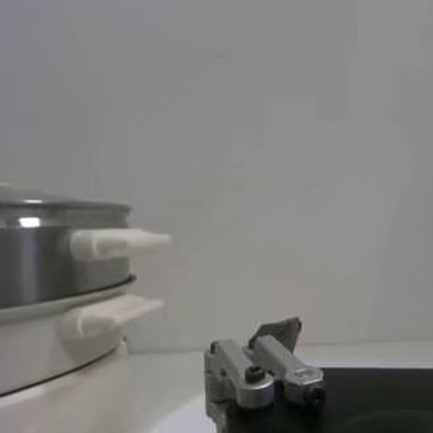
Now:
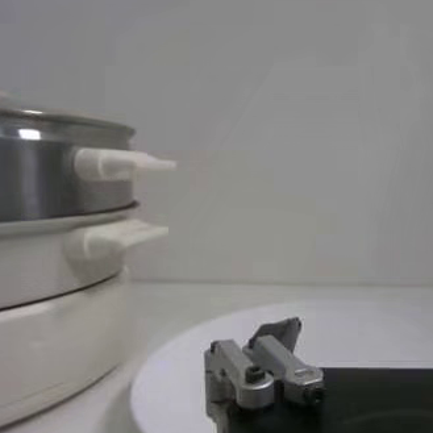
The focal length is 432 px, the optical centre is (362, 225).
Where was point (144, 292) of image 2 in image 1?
[146, 363]
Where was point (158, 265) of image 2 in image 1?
[160, 333]
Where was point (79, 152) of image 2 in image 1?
[75, 234]
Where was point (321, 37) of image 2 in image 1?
[311, 104]
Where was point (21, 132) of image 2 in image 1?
[22, 220]
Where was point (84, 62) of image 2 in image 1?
[88, 142]
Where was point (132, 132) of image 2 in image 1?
[128, 210]
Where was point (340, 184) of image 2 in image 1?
[337, 242]
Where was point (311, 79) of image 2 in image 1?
[303, 143]
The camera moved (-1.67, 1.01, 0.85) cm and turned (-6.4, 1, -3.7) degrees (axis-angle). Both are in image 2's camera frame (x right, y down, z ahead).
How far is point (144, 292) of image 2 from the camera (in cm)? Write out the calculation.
Same point in image 1: (146, 363)
Lens distortion: small
With the camera's turn undone = (146, 363) rotated by (6.4, -1, 3.7) degrees = (136, 298)
Disparity in x = 136 - 144 = -8 px, too small to triangulate
Depth by eye: about 62.5 cm
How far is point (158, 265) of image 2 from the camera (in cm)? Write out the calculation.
Same point in image 1: (160, 333)
Lens distortion: small
With the camera's turn undone = (160, 333) rotated by (6.4, -1, 3.7) degrees = (150, 270)
Disparity in x = 150 - 158 = -8 px, too small to triangulate
Depth by eye: about 67.6 cm
